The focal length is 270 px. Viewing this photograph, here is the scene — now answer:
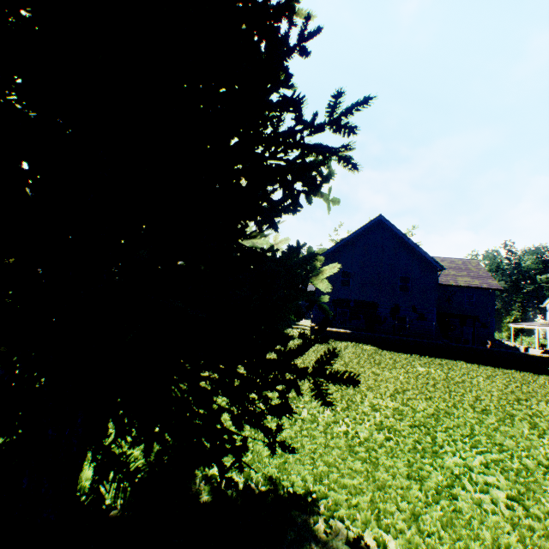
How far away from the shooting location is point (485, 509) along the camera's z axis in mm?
3367

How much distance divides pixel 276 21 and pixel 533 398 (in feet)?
41.8

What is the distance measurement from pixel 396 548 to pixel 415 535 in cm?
25

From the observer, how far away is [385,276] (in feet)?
80.0

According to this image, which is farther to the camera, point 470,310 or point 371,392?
point 470,310

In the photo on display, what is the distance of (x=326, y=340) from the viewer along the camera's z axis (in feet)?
5.97

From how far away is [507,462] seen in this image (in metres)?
4.62

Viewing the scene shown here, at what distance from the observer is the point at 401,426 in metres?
5.71

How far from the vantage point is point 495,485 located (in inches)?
155

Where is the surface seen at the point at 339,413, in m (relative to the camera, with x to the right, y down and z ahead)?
(1.42, 3.03, 6.01)

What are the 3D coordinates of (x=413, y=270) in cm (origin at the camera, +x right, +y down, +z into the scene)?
(1222, -34, 2406)

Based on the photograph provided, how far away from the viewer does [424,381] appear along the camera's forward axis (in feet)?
33.1

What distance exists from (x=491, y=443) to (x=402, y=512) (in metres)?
3.51

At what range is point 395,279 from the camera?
79.5 ft

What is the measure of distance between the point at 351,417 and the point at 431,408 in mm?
2918

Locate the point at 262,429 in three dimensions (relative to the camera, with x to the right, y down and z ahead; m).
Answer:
(-0.08, 1.01, 1.79)

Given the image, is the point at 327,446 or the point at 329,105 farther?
the point at 327,446

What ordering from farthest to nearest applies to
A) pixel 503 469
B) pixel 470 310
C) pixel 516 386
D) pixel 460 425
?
pixel 470 310 → pixel 516 386 → pixel 460 425 → pixel 503 469

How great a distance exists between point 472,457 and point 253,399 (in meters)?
5.10

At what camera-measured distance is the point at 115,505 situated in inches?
110

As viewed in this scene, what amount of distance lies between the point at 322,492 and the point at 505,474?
10.2ft

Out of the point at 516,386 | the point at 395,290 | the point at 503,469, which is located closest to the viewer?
the point at 503,469
